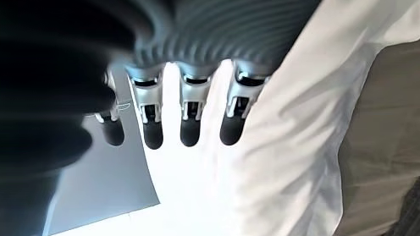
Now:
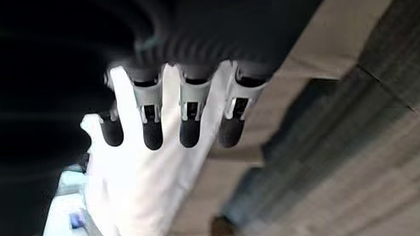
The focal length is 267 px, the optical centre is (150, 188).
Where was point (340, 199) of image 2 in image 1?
out of view
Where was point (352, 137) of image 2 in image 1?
out of view
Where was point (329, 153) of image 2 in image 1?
out of view
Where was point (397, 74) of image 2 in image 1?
out of view
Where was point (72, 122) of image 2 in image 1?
on the gripper
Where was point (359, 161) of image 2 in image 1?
out of view
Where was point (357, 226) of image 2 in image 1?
out of view
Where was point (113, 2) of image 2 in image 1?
on the gripper
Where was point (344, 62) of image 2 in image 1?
out of view
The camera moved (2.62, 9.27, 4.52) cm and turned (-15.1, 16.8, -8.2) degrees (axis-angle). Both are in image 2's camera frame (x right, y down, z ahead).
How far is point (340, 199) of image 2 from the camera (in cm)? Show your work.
Same point in image 1: out of view, so can't triangulate
Depth ≈ 69.7 cm
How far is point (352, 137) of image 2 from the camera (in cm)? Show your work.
Same point in image 1: out of view, so can't triangulate
Depth ≈ 63.2 cm
